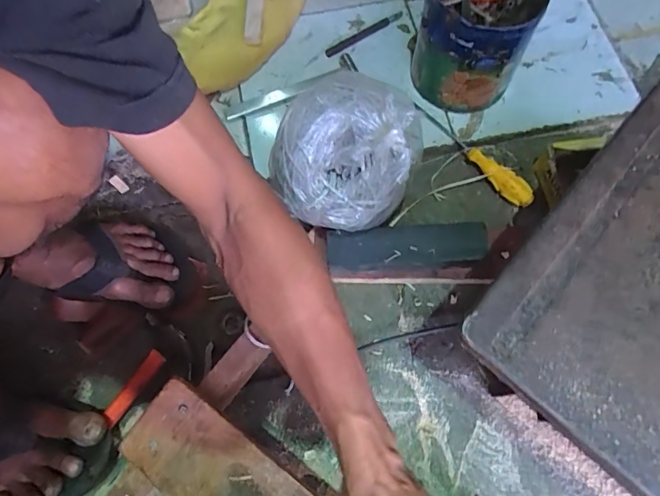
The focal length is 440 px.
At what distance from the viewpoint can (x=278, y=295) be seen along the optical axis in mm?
336

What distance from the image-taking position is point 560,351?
0.30m

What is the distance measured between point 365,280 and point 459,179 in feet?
0.66

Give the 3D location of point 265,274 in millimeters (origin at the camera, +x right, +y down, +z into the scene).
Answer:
(-49, 20, 333)

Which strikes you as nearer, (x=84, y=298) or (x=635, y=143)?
(x=635, y=143)

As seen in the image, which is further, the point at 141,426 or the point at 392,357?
the point at 392,357

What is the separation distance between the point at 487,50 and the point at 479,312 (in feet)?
1.26

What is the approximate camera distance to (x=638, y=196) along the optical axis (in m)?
0.34

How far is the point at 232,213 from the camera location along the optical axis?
33.1 centimetres

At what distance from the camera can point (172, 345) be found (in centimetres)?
52.9

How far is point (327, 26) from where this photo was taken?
2.320 ft

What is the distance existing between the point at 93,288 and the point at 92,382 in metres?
0.11

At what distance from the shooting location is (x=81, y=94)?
215mm

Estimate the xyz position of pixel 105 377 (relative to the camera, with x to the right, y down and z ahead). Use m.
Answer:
(-0.273, 0.157, 0.530)

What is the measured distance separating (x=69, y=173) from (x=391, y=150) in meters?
0.28

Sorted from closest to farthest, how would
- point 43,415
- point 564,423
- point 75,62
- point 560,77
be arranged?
point 75,62 < point 564,423 < point 43,415 < point 560,77

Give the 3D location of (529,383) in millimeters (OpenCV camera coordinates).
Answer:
(133, 91, 291)

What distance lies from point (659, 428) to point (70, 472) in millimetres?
517

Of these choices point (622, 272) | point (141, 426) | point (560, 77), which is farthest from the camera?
point (560, 77)

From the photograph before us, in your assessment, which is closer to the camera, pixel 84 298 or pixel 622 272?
pixel 622 272

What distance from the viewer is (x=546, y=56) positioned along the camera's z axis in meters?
0.69

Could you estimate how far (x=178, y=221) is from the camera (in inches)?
24.03

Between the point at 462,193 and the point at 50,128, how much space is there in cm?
51.9
